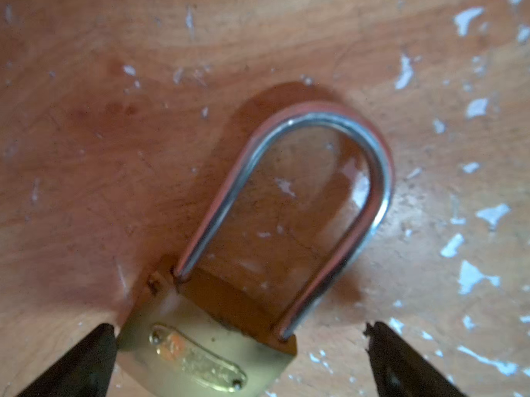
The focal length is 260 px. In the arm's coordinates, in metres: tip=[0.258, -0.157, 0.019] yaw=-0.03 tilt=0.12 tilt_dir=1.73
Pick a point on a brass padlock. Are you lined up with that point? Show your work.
Brass padlock: at (204, 348)
Spot straight below the gripper: (238, 338)
Error right in the picture ≈ -0.011 m
Error up in the picture ≈ 0.002 m
Picture right, in the arm's axes = (cos(yaw), sin(yaw)) = (cos(-0.03), sin(-0.03)) = (1.000, -0.030)
Picture up, in the arm's axes = (-sin(yaw), cos(yaw)) = (0.030, 1.000)
Move = error right * picture right + error up * picture up = -0.011 * (1.000, -0.030) + 0.002 * (0.030, 1.000) = (-0.011, 0.002) m
Target = tip + move = (0.258, -0.157) + (-0.011, 0.002) = (0.247, -0.155) m
Length of the move = sqrt((-0.011)^2 + 0.002^2) = 0.011 m
Lined up (within 0.02 m)? 0.011 < 0.02, so yes
